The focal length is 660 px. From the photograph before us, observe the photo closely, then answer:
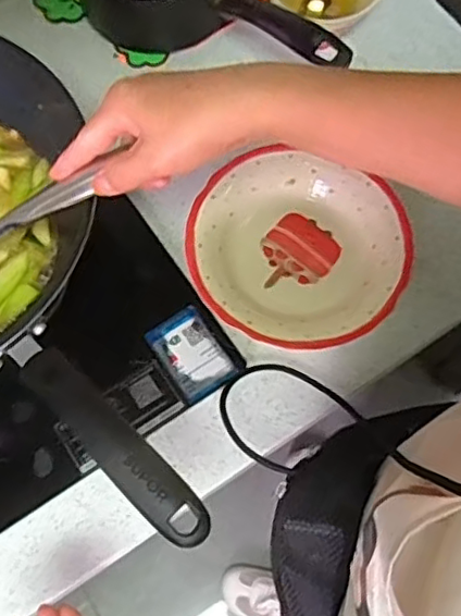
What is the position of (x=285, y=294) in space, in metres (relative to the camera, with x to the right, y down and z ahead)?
(0.053, -0.013, 0.639)

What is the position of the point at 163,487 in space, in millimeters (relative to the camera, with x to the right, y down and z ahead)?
(-41, 110, 397)

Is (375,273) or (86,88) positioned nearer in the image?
(375,273)

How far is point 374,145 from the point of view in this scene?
376 mm

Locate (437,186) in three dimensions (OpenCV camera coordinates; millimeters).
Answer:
(119, -70, 388)

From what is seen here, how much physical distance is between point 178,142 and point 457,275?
1.243 feet

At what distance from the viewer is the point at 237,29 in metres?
0.74

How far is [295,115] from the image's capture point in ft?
1.20

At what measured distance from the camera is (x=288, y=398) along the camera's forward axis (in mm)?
612

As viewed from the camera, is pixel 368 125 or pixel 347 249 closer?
pixel 368 125

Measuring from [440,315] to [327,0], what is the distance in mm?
365

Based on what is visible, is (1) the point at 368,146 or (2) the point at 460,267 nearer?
(1) the point at 368,146

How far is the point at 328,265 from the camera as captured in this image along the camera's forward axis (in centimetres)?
64.8

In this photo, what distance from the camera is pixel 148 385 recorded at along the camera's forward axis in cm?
60.3

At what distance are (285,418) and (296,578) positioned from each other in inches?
6.15

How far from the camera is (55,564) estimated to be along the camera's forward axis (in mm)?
559

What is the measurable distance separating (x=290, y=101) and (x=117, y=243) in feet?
1.09

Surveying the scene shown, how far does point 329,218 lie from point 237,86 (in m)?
0.31

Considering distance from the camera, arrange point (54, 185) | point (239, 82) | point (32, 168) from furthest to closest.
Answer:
point (32, 168) > point (54, 185) > point (239, 82)

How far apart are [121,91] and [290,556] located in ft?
1.13

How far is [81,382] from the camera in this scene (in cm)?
43.3

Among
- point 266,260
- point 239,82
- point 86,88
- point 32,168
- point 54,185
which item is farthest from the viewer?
point 86,88

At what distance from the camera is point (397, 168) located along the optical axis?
1.261 feet
